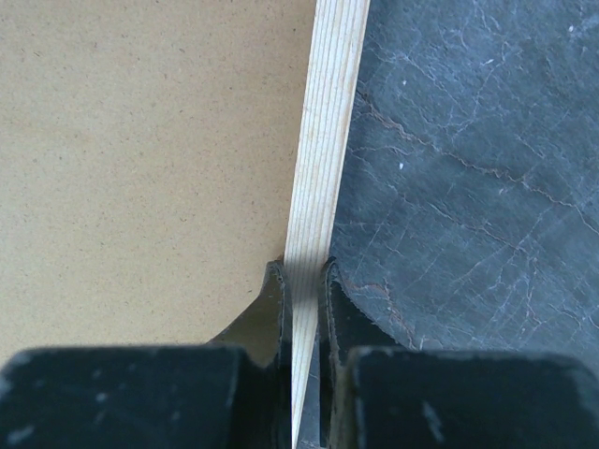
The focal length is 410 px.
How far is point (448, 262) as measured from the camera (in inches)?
6.32

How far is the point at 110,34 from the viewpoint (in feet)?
0.451

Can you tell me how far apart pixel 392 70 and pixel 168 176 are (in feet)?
0.293

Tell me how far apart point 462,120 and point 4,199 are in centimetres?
17.4

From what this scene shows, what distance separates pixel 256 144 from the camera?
14.6cm

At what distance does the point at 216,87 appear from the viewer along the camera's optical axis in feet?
0.461

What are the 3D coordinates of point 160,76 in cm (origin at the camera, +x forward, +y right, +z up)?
(14.1, -4.8, 5.1)

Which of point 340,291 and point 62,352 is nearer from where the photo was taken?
point 62,352

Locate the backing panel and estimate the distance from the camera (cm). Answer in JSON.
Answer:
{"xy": [105, 168], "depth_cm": 15.3}

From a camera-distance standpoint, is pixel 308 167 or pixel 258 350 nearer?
pixel 258 350

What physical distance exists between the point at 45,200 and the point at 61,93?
4.2 centimetres

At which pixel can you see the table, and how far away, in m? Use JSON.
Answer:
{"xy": [526, 186], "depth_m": 0.149}

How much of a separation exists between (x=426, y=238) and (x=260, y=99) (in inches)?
3.23

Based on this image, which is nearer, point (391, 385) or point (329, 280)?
point (391, 385)

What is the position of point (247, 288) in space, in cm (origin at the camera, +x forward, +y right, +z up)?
(16.5, -2.1, -2.6)

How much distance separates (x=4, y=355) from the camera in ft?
0.582

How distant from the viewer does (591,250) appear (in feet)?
0.510

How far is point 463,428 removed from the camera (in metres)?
0.030

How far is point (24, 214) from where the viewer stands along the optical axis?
0.521 feet
